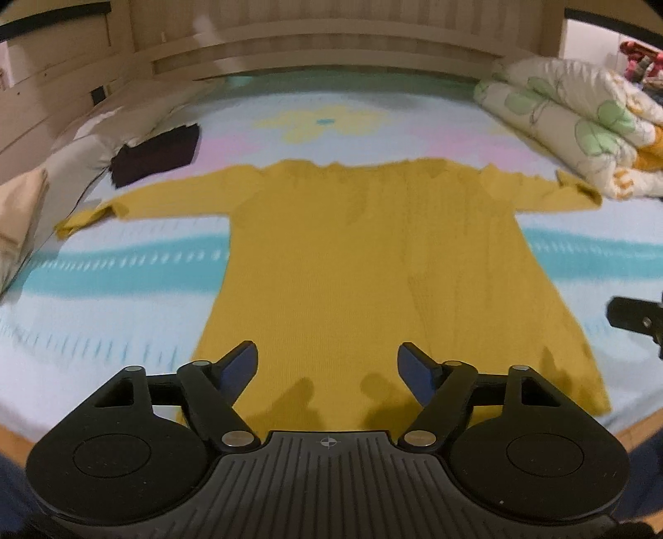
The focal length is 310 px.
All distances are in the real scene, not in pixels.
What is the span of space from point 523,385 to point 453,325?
190mm

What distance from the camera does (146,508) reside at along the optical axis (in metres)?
0.04

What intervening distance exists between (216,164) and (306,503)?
22.99 inches

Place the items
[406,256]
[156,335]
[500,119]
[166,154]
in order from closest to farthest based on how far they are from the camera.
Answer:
[156,335] < [406,256] < [166,154] < [500,119]

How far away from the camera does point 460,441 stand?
0.194 feet

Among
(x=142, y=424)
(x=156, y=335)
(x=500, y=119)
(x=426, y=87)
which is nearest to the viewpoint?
(x=142, y=424)

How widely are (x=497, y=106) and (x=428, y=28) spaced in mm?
509

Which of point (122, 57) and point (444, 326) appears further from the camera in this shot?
point (122, 57)

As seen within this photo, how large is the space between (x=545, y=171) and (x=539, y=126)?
182mm

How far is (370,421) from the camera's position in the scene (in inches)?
8.32

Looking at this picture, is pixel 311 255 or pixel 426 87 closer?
pixel 311 255

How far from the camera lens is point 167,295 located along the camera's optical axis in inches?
11.81

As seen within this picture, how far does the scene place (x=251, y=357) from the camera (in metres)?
0.13

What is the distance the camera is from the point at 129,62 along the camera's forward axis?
32.71 inches

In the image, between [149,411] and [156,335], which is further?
[156,335]

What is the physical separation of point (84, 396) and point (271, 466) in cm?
27.9

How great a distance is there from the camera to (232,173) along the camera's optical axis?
44.7 centimetres

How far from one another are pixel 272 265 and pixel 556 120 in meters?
0.72

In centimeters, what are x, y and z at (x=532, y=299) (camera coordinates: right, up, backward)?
(21.7, -1.7, -28.2)

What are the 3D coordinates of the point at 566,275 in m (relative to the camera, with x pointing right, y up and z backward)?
(0.297, 0.010, -0.308)

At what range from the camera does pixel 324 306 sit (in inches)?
11.24

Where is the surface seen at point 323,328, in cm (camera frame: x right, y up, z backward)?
(-0.6, -4.0, -26.8)

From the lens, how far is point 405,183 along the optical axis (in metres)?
0.44
